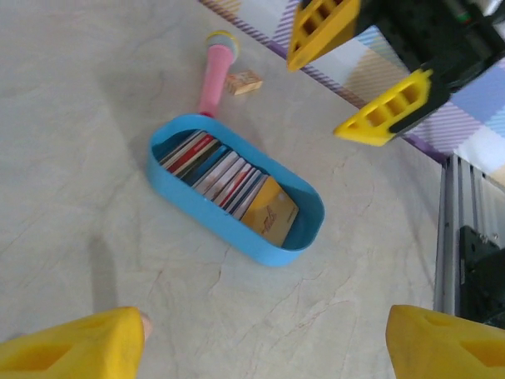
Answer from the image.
> How far should you strafe to line up with the blue tray at (167, 185)? Reply in plain English.
I'd say 0.09 m to the left.
> Along the approach direction, how far must the gripper still advance to reach the blue tray at (167, 185)? Reply in plain English.
Close to 0.21 m.
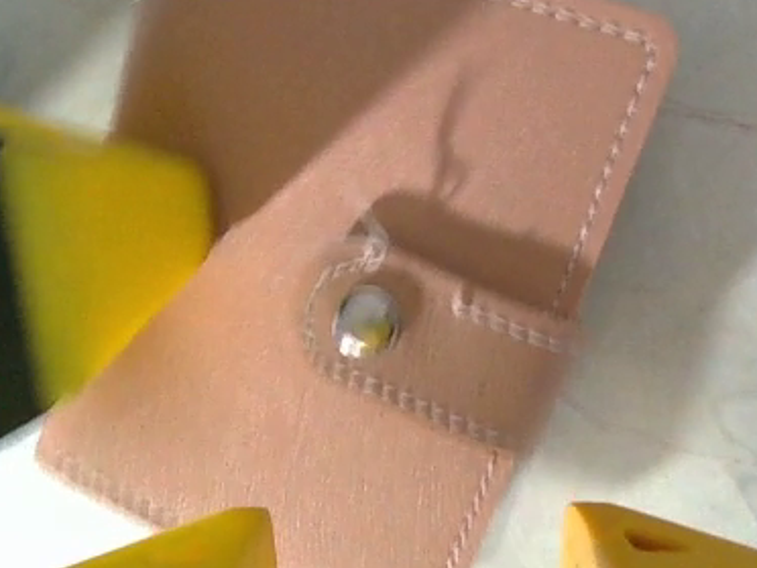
> Along the approach direction, how far must the gripper still advance to reach the card holder at (416, 123)? Reply in plain English.
Close to 0.04 m.
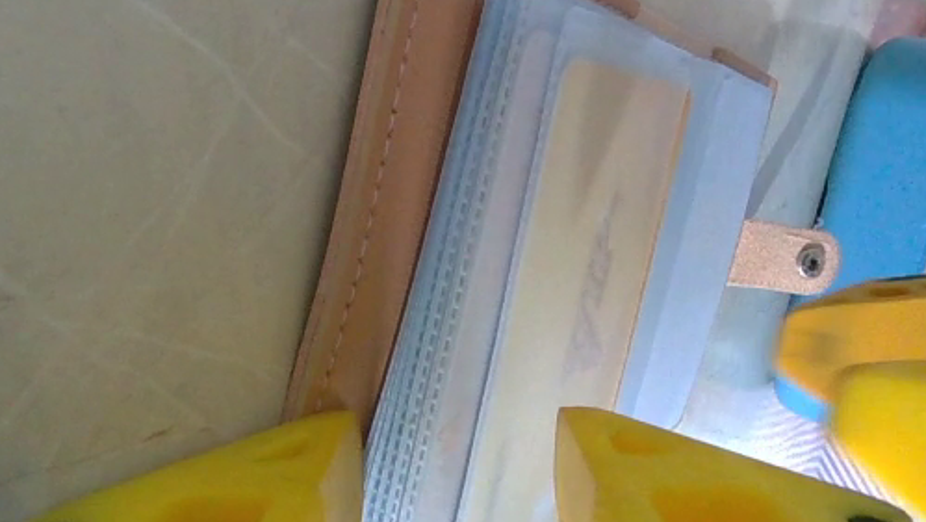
> Along the approach direction, how far must the gripper still advance to reach the yellow card at (615, 136)? Reply in plain English.
Close to 0.04 m.
